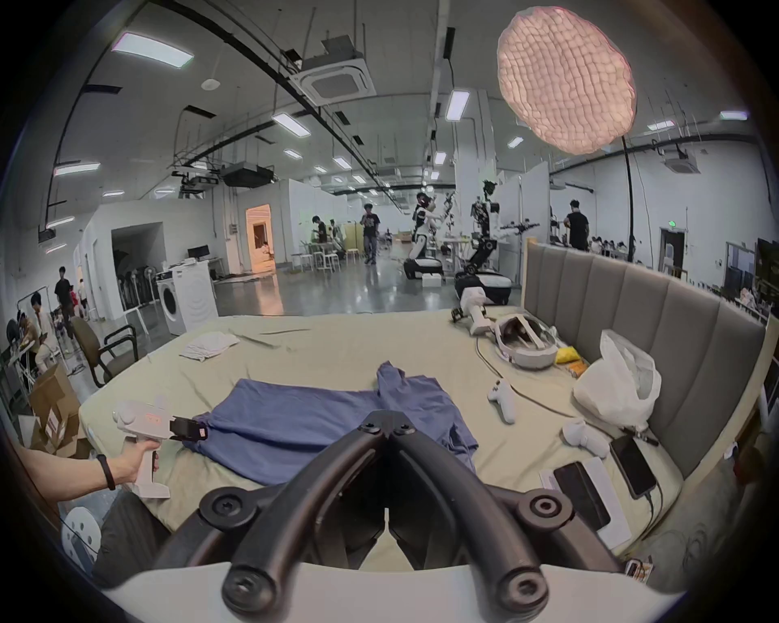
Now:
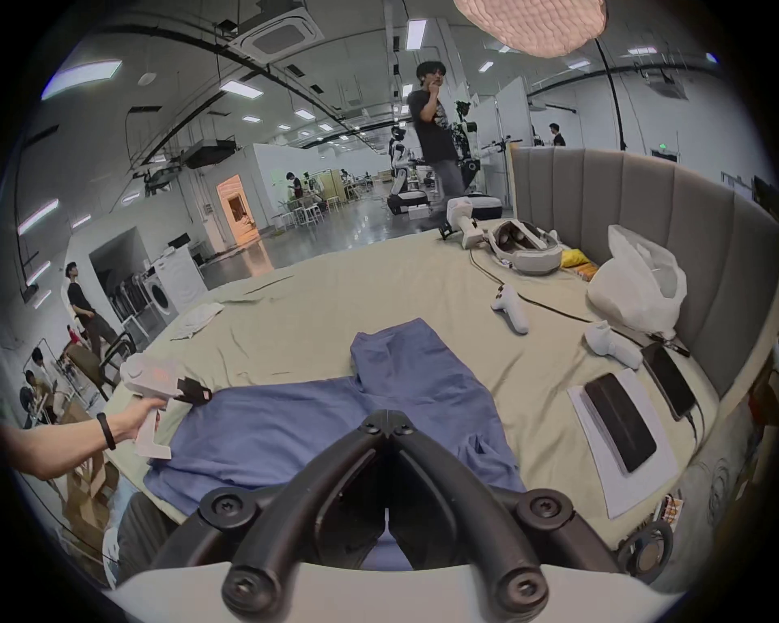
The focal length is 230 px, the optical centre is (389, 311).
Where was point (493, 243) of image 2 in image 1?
[498, 336]
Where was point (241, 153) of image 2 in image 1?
[276, 184]
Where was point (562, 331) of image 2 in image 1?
[544, 423]
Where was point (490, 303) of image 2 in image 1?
[487, 393]
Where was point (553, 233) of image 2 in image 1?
[552, 329]
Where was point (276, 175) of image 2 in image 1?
[304, 215]
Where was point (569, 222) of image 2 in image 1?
[569, 319]
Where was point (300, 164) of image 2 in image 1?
[327, 210]
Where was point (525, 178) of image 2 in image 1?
[535, 273]
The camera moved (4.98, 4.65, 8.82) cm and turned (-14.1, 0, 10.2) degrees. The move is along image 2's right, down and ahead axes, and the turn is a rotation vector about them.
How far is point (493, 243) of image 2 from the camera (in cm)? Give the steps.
Match in image 1: (498, 336)
Lens distortion: too large to triangulate
Depth: about 64.5 cm
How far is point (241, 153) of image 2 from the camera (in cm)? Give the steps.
Match in image 1: (276, 184)
Lens distortion: too large to triangulate
Depth: about 501.6 cm
